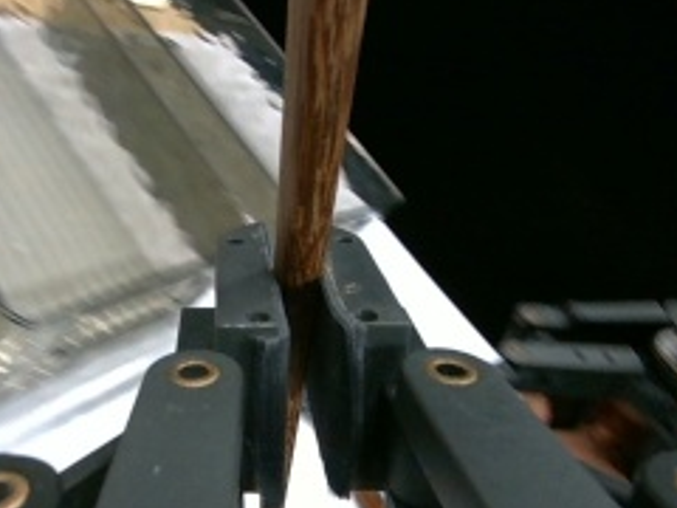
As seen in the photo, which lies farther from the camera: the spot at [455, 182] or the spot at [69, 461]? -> spot at [455, 182]
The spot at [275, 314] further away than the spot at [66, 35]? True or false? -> False
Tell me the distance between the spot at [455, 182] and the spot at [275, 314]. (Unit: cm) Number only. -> 116.6
